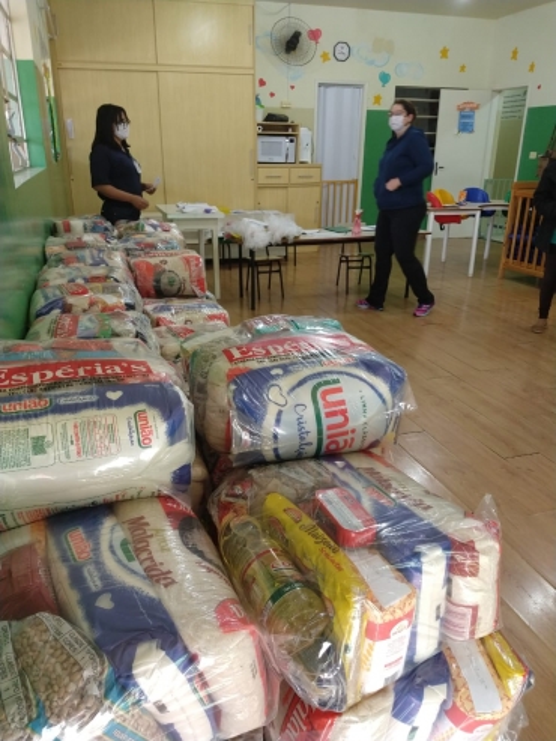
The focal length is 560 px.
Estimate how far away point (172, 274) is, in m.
2.604
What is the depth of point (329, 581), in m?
0.696
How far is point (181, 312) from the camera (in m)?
2.295
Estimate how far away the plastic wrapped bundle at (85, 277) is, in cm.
205.9
